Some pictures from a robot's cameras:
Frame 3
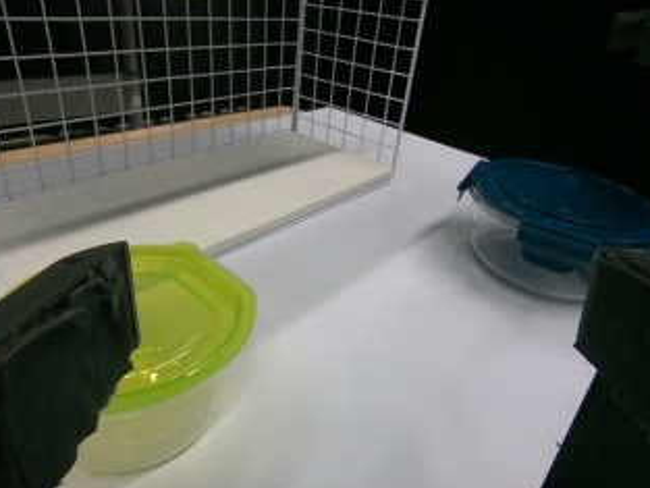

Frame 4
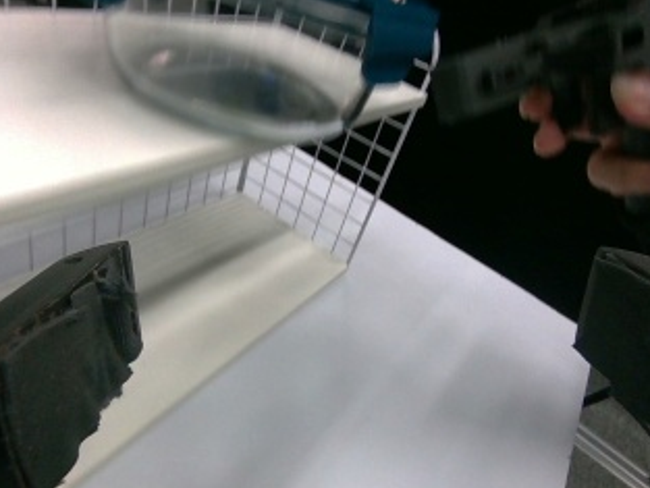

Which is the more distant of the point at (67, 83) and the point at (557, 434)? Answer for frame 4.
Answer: The point at (557, 434)
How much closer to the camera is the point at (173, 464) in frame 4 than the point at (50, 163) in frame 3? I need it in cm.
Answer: 16.0 centimeters
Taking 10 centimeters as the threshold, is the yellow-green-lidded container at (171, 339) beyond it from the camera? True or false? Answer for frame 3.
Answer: True
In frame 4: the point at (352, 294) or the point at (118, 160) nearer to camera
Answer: The point at (118, 160)
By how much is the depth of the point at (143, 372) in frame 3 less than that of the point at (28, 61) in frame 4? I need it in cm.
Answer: 3.2 centimeters
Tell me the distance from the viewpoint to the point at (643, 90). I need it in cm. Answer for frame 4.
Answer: 18.4 centimeters
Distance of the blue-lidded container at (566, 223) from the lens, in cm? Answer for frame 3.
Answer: 31.7 centimeters
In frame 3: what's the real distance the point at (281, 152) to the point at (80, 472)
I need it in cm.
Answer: 38.5 centimeters
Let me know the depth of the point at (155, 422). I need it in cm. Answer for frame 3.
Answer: 17.9 centimeters
